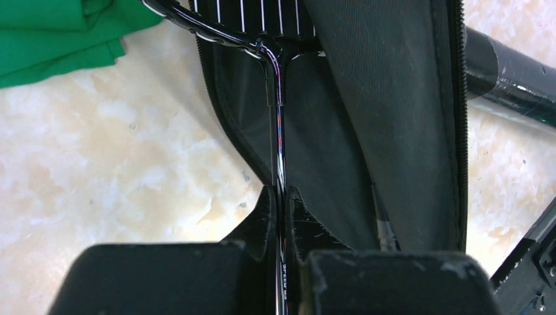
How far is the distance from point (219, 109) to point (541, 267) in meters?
0.479

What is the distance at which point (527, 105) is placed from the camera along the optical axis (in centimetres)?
31.1

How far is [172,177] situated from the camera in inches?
9.05

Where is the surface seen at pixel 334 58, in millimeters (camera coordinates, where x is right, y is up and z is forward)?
(23, 45, 127)

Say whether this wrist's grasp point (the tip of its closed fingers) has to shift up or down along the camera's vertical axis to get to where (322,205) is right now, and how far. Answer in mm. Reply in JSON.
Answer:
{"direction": "down", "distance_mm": 27}

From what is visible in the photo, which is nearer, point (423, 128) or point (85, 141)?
point (423, 128)

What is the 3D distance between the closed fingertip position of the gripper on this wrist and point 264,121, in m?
0.107

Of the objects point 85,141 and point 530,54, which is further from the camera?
point 530,54

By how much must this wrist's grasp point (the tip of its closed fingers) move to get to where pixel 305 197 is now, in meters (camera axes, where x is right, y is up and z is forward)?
(0.022, -0.019, 0.118)

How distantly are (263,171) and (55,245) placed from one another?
0.534 ft

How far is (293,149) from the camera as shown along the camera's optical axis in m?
0.258

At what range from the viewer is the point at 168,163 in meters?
0.229

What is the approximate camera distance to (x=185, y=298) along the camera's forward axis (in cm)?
3.0

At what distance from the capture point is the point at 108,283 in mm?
31

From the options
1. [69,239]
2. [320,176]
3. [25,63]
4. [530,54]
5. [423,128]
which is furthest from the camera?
[530,54]

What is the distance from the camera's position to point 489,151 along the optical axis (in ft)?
1.186

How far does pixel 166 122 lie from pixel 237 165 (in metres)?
0.068

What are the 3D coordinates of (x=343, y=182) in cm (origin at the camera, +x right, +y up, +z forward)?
(6.0, -2.5, 27.9)

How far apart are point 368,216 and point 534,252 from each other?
29.4 centimetres

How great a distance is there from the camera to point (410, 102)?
4.96 inches

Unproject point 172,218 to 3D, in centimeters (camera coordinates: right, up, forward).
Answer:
(-9.0, -5.0, 23.1)

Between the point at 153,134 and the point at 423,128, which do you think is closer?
the point at 423,128

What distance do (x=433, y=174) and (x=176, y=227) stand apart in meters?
0.192

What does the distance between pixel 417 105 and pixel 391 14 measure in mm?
40

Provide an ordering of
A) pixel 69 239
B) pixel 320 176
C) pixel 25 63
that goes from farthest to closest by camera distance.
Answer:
pixel 320 176 > pixel 69 239 > pixel 25 63

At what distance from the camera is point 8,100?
0.630ft

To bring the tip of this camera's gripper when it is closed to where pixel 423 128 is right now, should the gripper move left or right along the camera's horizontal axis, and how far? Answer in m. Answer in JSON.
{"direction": "right", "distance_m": 0.066}
